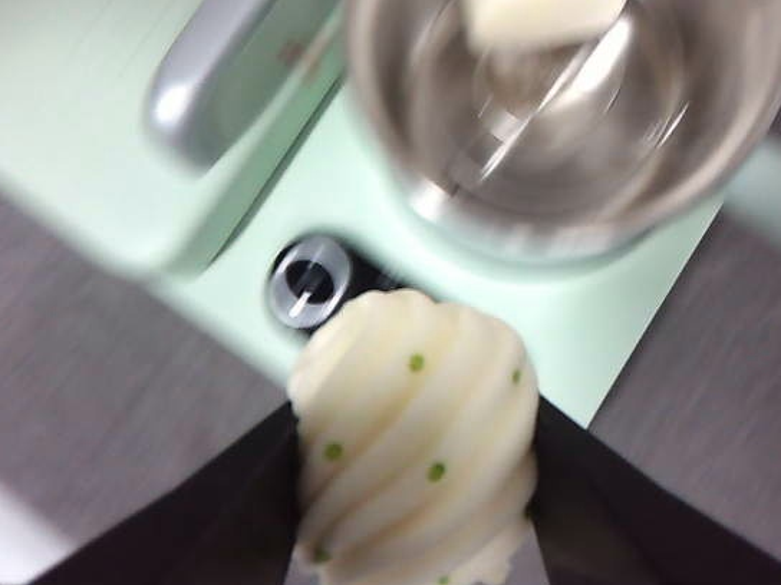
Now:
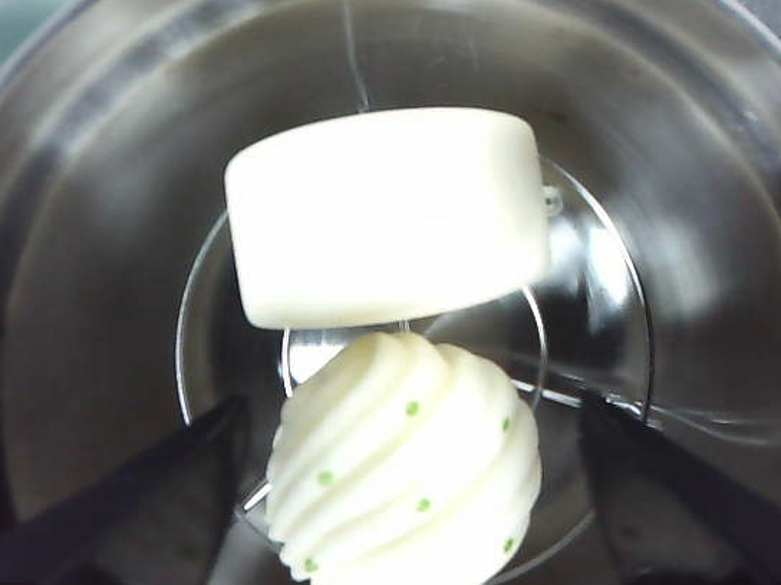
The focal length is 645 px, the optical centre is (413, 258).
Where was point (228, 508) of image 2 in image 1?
on the gripper
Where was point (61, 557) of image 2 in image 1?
on the gripper
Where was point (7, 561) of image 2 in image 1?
on the gripper
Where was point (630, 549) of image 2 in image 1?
on the gripper
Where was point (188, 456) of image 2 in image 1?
on the gripper
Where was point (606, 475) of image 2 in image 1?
on the gripper
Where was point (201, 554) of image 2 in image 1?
on the gripper
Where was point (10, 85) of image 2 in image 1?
out of view
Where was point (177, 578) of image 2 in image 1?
on the gripper
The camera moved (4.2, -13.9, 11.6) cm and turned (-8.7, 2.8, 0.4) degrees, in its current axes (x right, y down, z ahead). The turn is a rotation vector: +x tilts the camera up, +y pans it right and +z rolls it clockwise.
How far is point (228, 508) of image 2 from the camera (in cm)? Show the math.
Match in image 1: it moves with the camera, so can't triangulate
Depth by eye ≈ 11.0 cm
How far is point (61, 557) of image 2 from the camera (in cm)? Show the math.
Match in image 1: it moves with the camera, so can't triangulate
Depth by eye ≈ 7.2 cm
